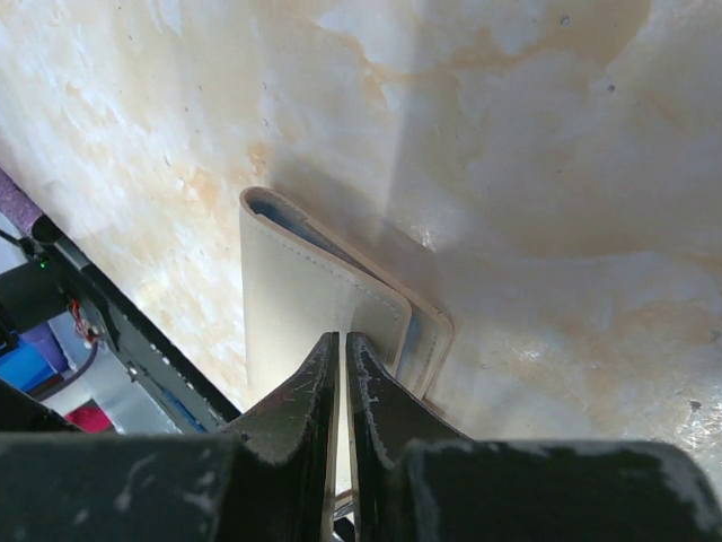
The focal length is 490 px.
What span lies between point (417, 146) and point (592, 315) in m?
0.054

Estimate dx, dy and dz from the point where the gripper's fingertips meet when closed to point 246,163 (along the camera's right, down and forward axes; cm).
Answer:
(-3.5, -5.9, 2.1)

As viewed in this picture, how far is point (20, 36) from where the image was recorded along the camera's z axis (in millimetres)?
266

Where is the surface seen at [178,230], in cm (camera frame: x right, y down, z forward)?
(-9.1, -2.0, 24.3)

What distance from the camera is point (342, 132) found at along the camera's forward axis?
130mm

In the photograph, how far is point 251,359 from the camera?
21.7 cm

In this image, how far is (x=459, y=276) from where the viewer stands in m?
0.126

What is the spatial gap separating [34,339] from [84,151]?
78.9cm

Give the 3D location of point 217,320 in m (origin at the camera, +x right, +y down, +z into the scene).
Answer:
(-0.079, 0.027, 0.267)

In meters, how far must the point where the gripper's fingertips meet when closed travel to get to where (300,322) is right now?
0.025

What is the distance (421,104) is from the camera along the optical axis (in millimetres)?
109

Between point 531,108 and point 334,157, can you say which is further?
point 334,157

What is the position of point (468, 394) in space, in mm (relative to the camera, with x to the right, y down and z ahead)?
(32, 37, 147)

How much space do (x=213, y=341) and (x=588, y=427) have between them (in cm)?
22.2

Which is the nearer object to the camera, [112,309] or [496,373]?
[496,373]

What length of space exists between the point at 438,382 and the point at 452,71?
0.309ft

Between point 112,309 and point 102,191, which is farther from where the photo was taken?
point 112,309

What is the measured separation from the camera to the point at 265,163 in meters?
0.161

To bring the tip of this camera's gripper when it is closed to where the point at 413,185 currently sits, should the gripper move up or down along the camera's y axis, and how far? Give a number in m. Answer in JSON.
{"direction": "up", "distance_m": 0.043}

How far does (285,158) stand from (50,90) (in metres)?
0.208

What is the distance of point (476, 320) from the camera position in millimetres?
129

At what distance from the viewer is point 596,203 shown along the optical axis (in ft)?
0.303

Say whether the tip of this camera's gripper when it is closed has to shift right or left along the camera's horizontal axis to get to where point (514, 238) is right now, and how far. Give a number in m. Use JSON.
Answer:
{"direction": "right", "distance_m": 0.040}

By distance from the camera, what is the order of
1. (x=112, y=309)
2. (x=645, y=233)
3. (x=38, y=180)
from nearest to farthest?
(x=645, y=233) < (x=38, y=180) < (x=112, y=309)

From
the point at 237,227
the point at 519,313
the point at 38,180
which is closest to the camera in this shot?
the point at 519,313

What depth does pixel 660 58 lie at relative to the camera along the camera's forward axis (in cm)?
7.5
